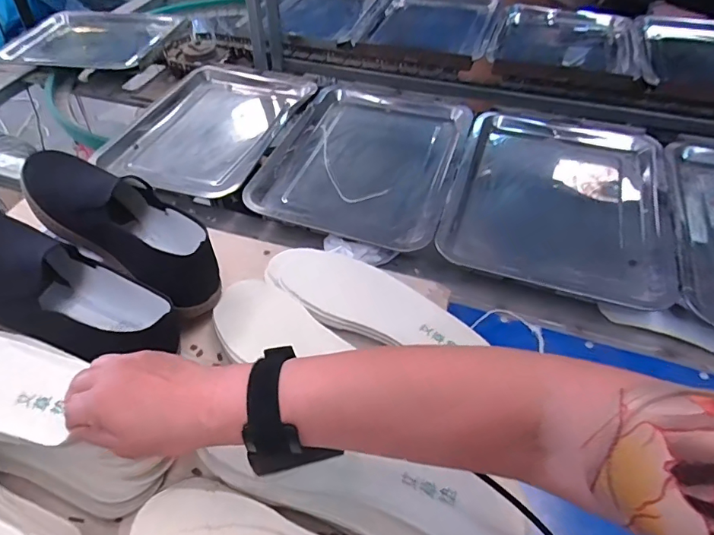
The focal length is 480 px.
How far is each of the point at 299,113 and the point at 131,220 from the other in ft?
1.246

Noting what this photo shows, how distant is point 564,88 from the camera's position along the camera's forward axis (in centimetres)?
92.6

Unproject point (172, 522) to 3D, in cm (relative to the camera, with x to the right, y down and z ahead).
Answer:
(-13.4, 18.5, 33.9)

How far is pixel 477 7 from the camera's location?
121.0cm

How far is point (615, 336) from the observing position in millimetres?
577

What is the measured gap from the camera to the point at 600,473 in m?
0.225

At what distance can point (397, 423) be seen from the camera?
27.9 centimetres

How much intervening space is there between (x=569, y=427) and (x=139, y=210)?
0.511 meters

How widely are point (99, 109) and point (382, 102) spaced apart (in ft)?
5.241

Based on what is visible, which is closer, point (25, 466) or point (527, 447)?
point (527, 447)

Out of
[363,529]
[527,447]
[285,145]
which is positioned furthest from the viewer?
[285,145]

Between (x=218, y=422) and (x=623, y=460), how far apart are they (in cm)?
21.8

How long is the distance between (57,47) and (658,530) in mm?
1372

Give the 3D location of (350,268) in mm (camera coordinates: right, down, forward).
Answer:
(-9, 1, 570)

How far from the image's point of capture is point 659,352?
0.571 metres

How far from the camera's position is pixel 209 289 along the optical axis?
0.489 m

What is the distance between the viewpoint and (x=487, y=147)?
762 mm

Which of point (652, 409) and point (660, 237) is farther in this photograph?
point (660, 237)

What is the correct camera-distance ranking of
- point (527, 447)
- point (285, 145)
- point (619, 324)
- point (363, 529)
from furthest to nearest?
point (285, 145) > point (619, 324) > point (363, 529) > point (527, 447)

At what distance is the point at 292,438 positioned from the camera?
0.299 m

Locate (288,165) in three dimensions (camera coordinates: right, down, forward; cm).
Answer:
(-10.6, -15.7, 72.9)

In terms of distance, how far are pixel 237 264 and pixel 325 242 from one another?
0.122m

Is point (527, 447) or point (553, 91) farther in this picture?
point (553, 91)
